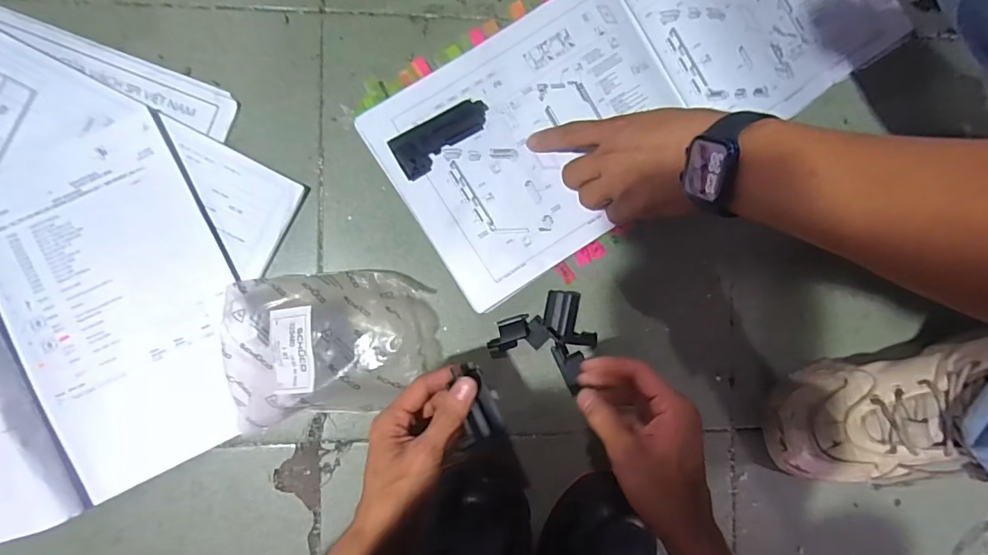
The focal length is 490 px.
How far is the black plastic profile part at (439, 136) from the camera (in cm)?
43.9
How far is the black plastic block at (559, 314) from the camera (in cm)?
46.9
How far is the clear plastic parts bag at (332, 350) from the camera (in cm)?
41.3
